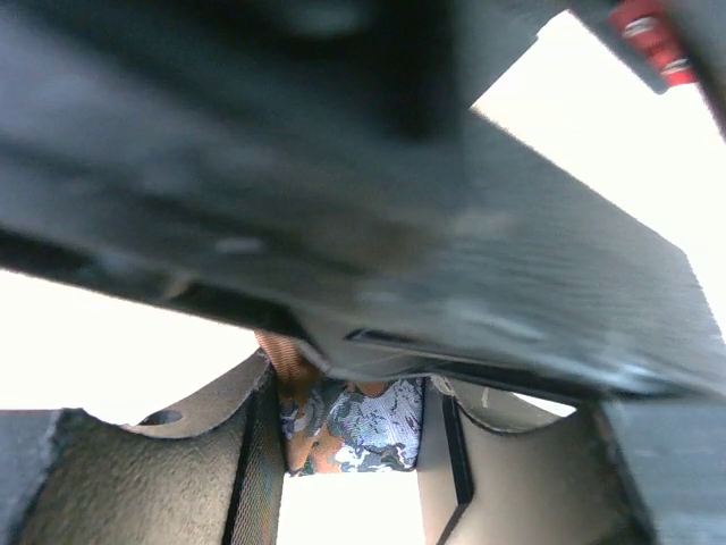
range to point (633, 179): 14 centimeters.
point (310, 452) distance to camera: 11 centimeters.
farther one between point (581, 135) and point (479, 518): Point (581, 135).
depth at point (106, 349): 16 centimeters.
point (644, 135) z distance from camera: 14 centimeters.
